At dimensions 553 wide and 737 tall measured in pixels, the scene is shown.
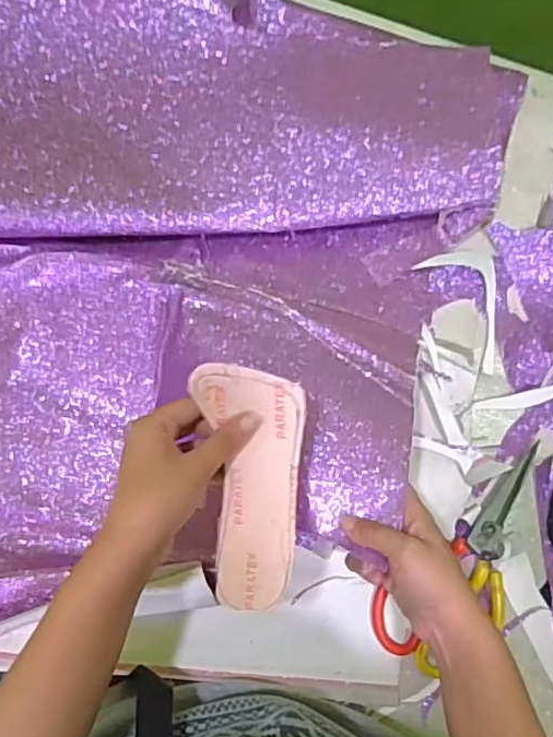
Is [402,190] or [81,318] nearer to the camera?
[81,318]

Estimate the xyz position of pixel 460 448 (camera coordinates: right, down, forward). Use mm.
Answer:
(151, 73, 520)

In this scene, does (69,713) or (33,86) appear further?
(33,86)

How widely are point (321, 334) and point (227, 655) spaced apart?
10.55 inches

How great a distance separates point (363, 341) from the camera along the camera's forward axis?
51.5 cm

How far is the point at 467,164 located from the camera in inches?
22.75

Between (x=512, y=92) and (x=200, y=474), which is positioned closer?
(x=200, y=474)

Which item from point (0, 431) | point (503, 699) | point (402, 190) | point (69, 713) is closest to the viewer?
point (69, 713)

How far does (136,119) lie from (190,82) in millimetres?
54

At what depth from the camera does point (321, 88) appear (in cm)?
57.9

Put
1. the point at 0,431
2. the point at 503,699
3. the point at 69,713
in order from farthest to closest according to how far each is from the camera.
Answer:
the point at 0,431, the point at 503,699, the point at 69,713

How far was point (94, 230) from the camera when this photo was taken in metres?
0.515

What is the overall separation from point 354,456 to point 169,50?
13.82 inches

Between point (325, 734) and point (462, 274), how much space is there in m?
0.393

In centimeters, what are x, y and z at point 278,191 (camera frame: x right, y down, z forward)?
(0.0, -13.3, 55.5)

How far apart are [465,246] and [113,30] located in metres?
0.332

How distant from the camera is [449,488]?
51.4 centimetres

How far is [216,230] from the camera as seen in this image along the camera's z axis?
53.9 cm

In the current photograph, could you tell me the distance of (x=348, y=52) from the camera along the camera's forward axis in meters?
0.592

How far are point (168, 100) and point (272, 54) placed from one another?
0.095 m

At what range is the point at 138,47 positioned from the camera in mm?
553

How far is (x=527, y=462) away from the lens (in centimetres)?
53.8

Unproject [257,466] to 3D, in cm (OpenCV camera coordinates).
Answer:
(-1.3, 7.0, 41.5)
